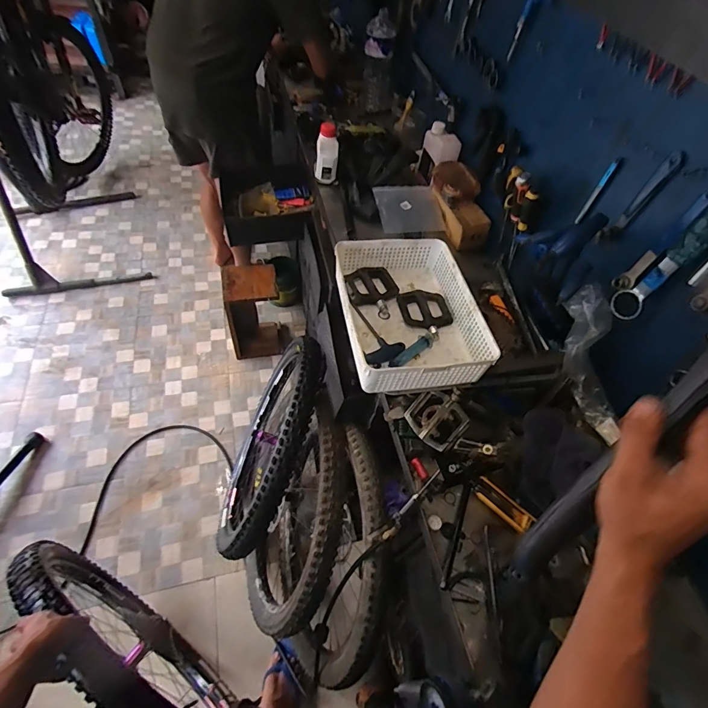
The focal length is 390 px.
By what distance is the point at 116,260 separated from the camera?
1.955m

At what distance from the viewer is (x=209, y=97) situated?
3.886 ft

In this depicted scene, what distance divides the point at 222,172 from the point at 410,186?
66.5cm

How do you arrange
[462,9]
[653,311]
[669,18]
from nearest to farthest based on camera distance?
1. [669,18]
2. [653,311]
3. [462,9]

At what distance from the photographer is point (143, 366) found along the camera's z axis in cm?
166.6

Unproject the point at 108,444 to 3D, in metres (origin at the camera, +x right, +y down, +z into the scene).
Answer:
(-0.926, 0.340, 1.470)

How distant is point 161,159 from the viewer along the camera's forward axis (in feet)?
7.829

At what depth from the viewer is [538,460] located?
2.321ft

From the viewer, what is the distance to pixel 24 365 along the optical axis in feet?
5.213

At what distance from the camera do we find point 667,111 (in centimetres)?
60.0

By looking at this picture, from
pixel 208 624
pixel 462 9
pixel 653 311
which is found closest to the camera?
pixel 653 311

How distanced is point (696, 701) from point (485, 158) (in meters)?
1.105

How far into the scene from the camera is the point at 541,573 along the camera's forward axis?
2.085ft

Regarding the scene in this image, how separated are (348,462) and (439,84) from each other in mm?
1108

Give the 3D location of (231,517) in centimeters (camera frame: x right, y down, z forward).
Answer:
(-38.9, 52.2, 124.5)

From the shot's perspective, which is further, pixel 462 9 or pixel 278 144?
pixel 278 144

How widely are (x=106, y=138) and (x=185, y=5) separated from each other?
149.2 centimetres

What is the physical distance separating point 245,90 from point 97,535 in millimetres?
1511

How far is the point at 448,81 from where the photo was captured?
1109 millimetres

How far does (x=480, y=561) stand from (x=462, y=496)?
104 millimetres

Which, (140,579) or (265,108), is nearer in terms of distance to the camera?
(140,579)

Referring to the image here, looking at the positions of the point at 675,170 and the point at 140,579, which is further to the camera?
the point at 140,579

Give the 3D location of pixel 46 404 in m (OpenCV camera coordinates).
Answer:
(-1.197, 0.198, 1.518)
